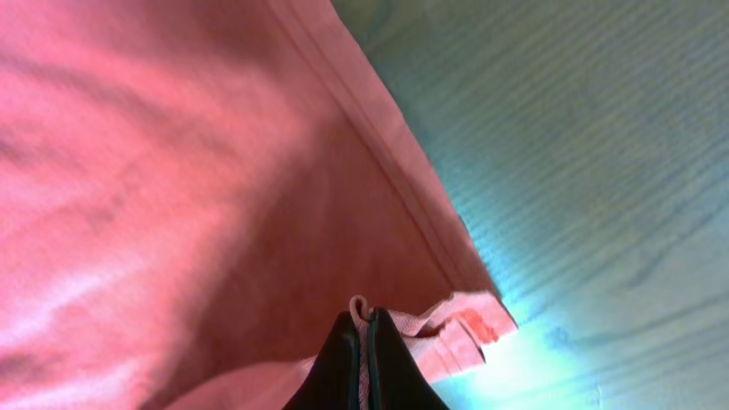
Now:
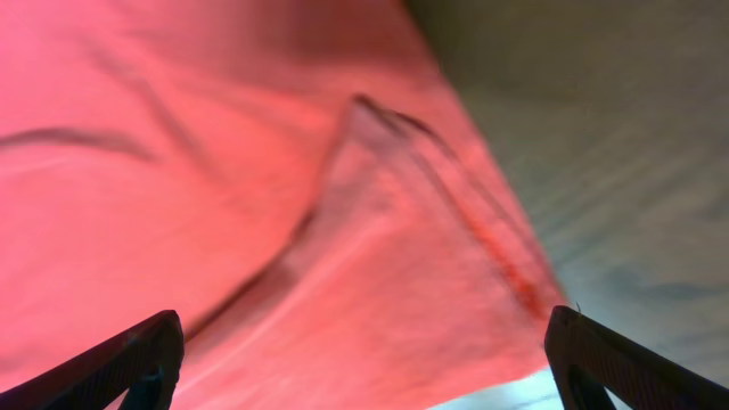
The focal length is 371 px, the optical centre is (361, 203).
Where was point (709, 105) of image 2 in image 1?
[646, 200]
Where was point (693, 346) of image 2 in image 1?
[603, 373]
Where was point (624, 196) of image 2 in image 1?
[569, 275]
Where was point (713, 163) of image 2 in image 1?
[641, 245]
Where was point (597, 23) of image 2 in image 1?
[565, 128]
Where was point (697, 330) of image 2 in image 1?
[608, 362]
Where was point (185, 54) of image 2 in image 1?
[69, 161]
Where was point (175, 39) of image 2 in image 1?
[50, 142]
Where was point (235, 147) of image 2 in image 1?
[162, 263]
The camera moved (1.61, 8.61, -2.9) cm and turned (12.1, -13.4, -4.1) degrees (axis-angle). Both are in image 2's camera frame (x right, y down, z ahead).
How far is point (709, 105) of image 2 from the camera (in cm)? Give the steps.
Match in image 1: (646, 200)
Lens distortion: small
Corrected for the turn = (646, 200) rotated by (-12.1, 13.4, 4.1) degrees = (828, 320)
Disparity in y = 320 − 105 = 215 px
Pixels from centre = 320 − 203 = 117 px
Depth = (focal length × move down − pixels from centre × move ahead) ÷ disparity = (371 × 8.61 − 117 × (-2.9)) ÷ 215 = (3194.31 − (-339.3)) ÷ 215 = 3533.61 ÷ 215 = 16.4 cm
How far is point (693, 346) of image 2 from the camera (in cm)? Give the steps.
Match in image 1: (603, 373)
Lens distortion: small
Corrected for the turn = (603, 373) rotated by (-12.1, 13.4, 4.1) degrees = (788, 568)
Disparity in y = 568 − 346 = 222 px
Pixels from centre = 568 − 203 = 365 px
Depth = (focal length × move down − pixels from centre × move ahead) ÷ disparity = (371 × 8.61 − 365 × (-2.9)) ÷ 222 = (3194.31 − (-1058.5)) ÷ 222 = 4252.81 ÷ 222 = 19.2 cm
